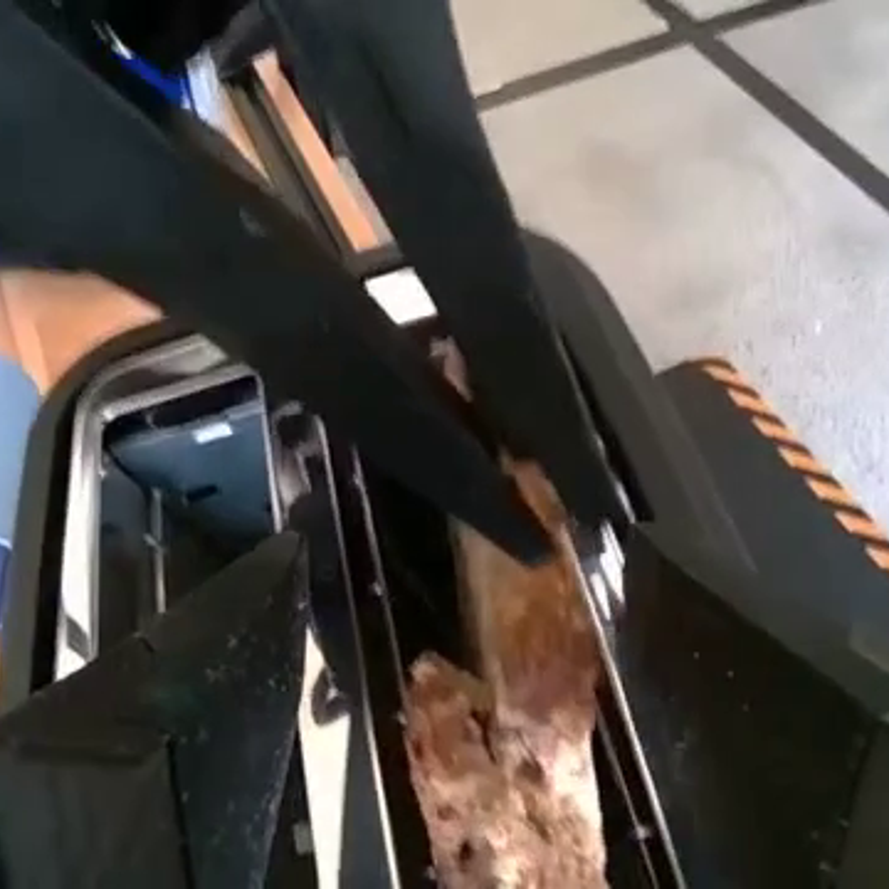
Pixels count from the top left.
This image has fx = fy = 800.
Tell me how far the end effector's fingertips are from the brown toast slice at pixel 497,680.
1.6 centimetres.
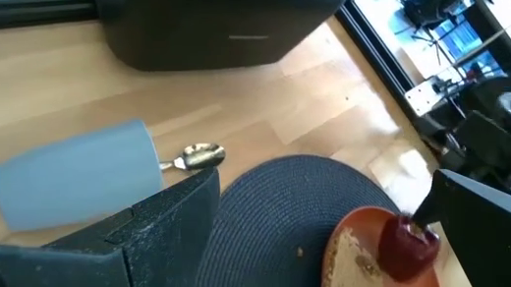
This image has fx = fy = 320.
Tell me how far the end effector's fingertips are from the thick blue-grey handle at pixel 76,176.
21.1 centimetres.
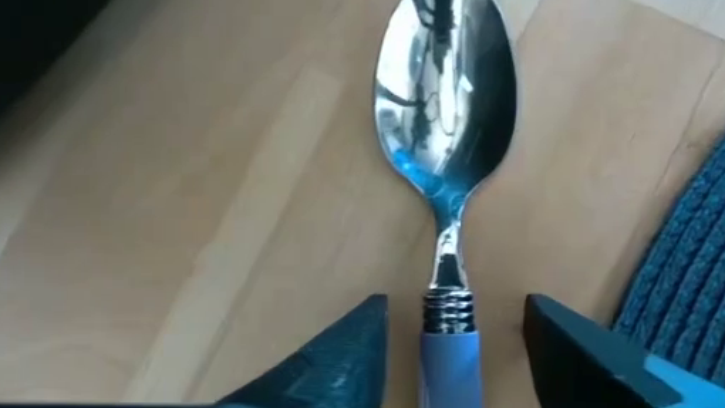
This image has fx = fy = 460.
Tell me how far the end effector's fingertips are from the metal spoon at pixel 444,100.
5.0 centimetres.
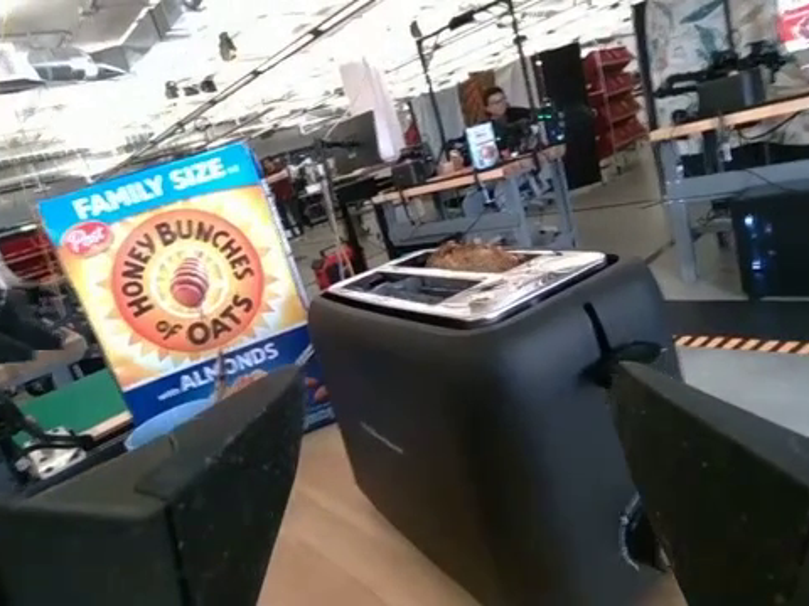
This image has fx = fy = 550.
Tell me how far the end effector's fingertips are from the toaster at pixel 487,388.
13.9 centimetres.
